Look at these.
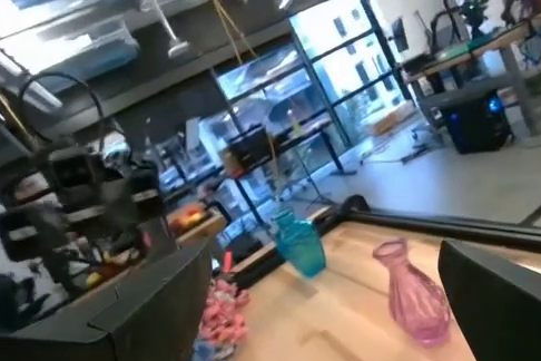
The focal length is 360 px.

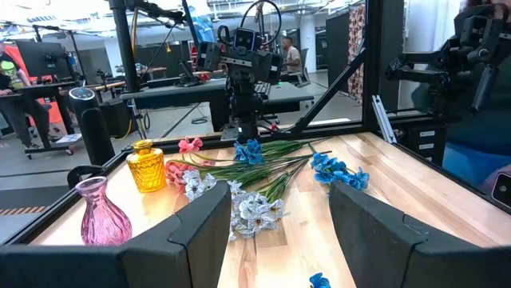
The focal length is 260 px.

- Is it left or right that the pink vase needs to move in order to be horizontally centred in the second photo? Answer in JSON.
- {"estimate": "right"}
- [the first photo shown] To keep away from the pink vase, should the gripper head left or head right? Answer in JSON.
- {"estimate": "left"}
